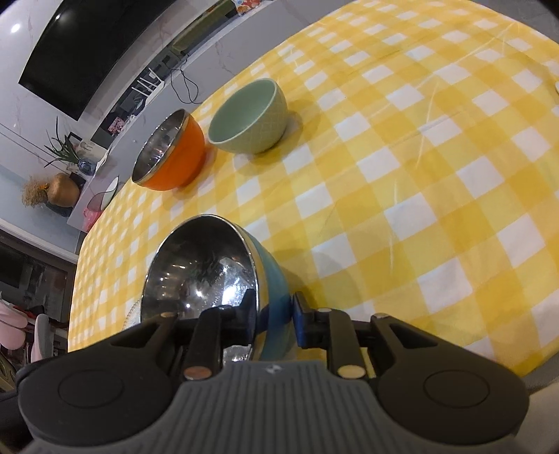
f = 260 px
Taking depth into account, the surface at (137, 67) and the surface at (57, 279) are 226.0 centimetres apart.
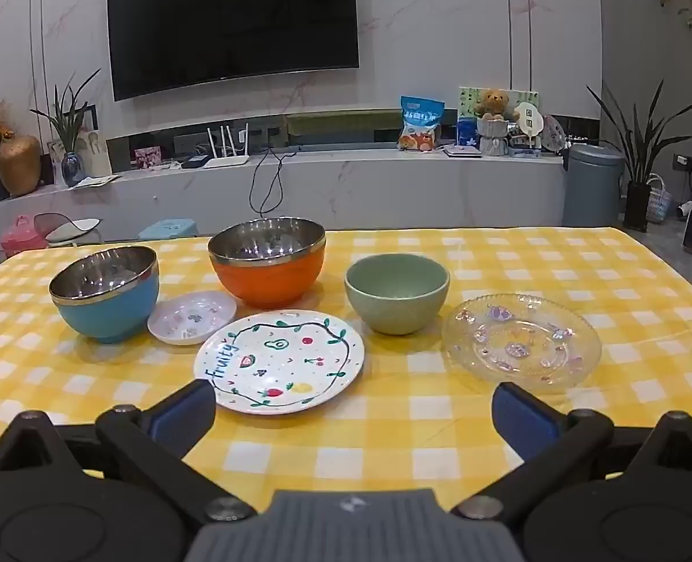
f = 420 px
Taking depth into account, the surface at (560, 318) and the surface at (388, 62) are 167.0 centimetres apart.
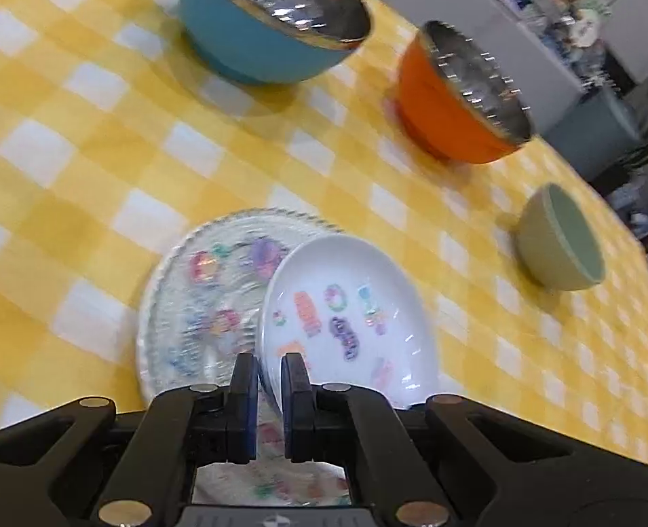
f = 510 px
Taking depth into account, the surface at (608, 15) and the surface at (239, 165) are 201.1 centimetres apart.
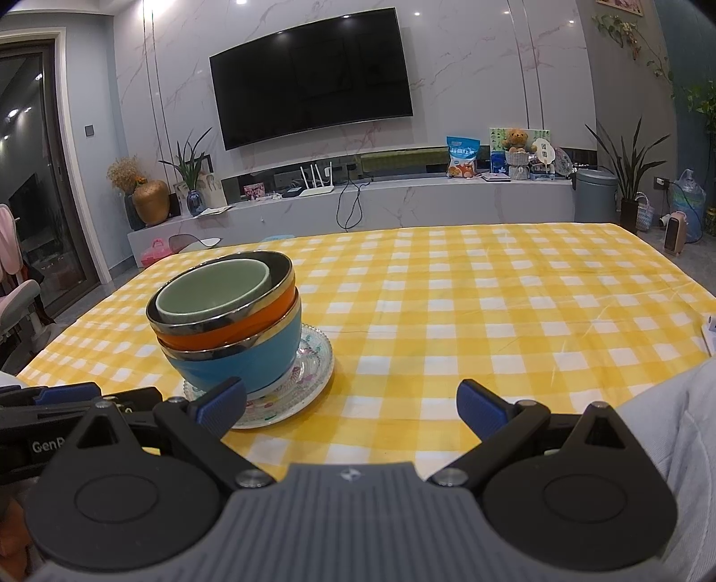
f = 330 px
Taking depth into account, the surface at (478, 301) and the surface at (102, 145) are 301.8 centimetres apart.
